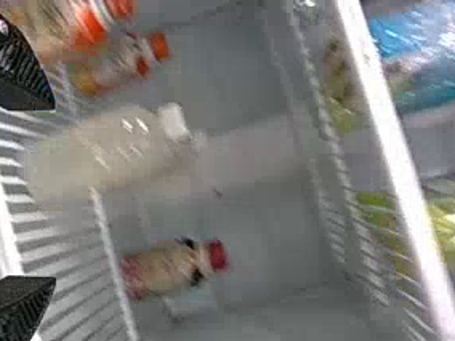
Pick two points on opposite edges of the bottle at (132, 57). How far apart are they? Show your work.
Real size ≈ 13.0 cm
Endpoints: (80, 91), (163, 37)
Size in pixels = √((163 - 80)² + (91 - 37)²) = 99 px
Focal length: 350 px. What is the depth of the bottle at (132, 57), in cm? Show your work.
Distance = focal length × real size / size in pixels = 350 × 13.0 / 99 = 46.0 cm
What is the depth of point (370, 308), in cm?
41.1
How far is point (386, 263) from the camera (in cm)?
29.7
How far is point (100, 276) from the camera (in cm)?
40.2
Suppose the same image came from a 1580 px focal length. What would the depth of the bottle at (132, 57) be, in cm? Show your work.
Distance = focal length × real size / size in pixels = 1580 × 13.0 / 99 = 207.5 cm
